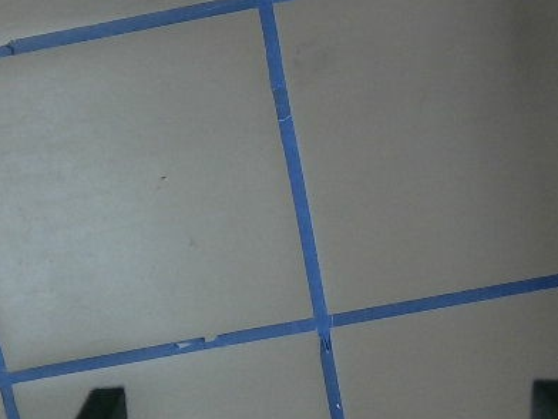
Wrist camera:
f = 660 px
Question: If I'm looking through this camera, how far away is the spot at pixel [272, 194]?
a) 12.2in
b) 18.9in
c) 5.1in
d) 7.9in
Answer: b

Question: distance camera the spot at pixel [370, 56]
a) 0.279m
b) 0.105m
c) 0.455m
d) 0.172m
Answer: c

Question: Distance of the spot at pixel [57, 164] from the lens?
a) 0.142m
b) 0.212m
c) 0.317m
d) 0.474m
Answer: d

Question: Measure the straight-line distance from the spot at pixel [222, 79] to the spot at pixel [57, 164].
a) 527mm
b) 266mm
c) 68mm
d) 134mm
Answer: d

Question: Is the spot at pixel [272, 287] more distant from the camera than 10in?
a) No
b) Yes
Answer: b

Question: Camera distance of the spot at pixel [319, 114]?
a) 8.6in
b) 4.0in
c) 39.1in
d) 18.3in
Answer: d

